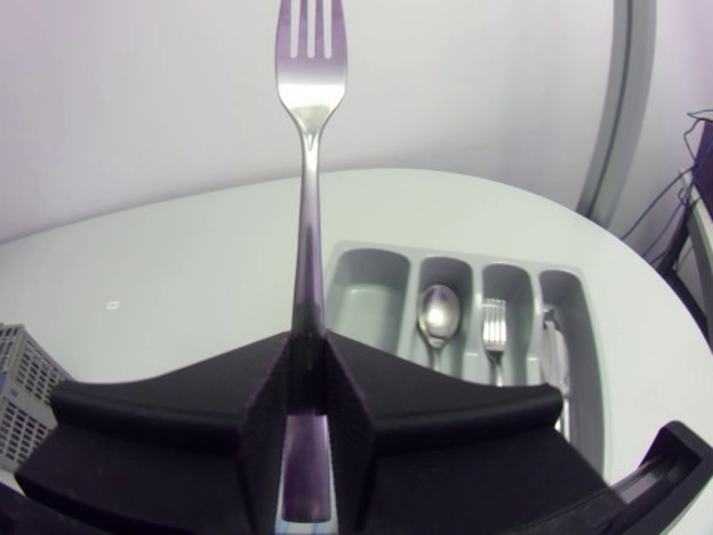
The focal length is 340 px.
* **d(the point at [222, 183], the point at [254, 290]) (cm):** 30.0
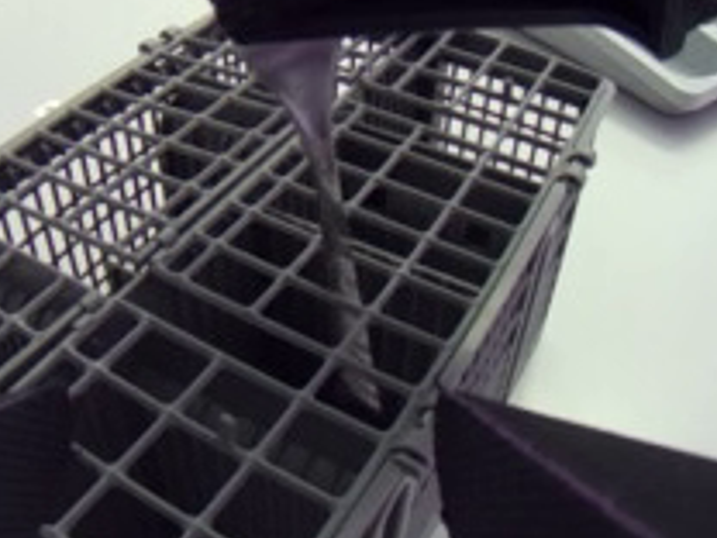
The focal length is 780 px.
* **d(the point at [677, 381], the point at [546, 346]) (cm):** 5.9
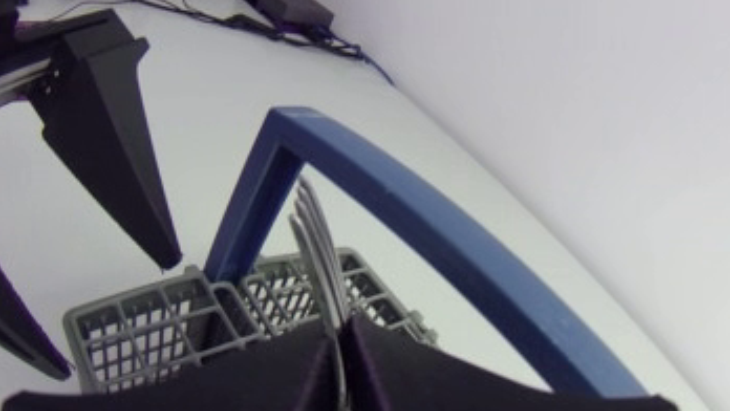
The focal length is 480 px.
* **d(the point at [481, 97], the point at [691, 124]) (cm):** 33.7
